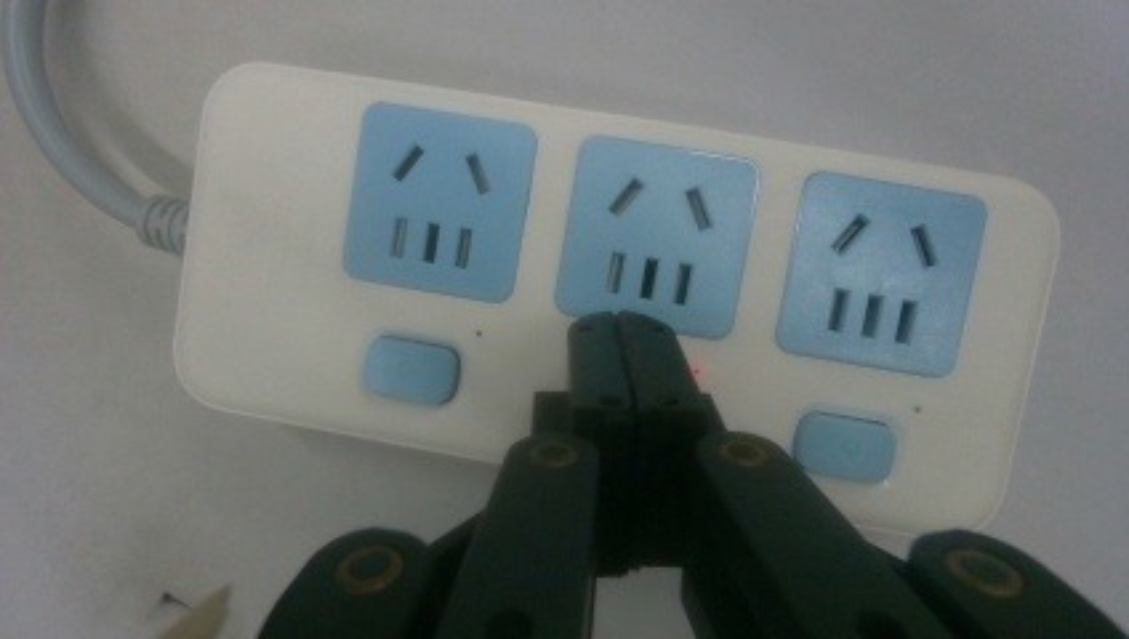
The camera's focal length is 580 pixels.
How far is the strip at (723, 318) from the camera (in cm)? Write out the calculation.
Real span ≈ 16.3 cm
Opposite edges: (188, 229), (1031, 370)
Span in pixels = √((1031 − 188)² + (370 − 229)²) = 855 px
Depth = focal length × real span / span in pixels = 580 × 16.3 / 855 = 11.1 cm
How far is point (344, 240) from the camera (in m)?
0.11
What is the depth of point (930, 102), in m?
0.13
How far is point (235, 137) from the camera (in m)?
0.11
